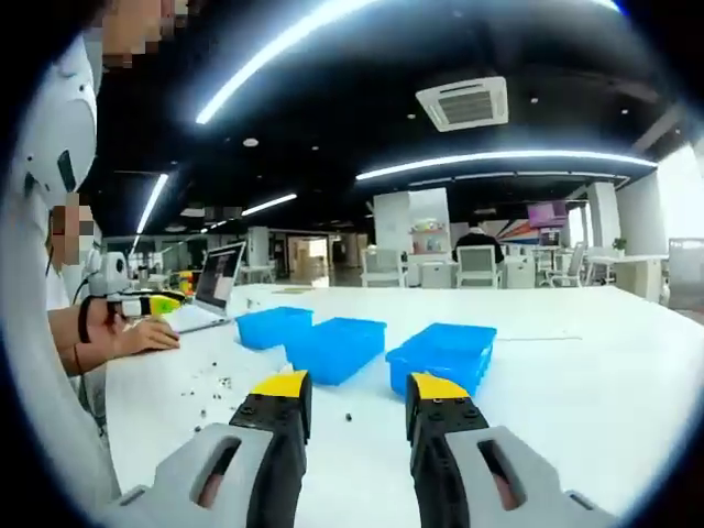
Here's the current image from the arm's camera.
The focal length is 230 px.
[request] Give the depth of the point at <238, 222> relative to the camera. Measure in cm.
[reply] 457.3
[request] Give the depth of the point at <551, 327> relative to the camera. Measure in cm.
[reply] 38.2
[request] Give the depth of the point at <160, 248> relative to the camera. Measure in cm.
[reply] 390.5
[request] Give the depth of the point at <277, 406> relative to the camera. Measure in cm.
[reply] 7.1
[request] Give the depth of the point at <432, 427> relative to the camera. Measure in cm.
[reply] 6.1
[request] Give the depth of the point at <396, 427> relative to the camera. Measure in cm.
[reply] 20.3
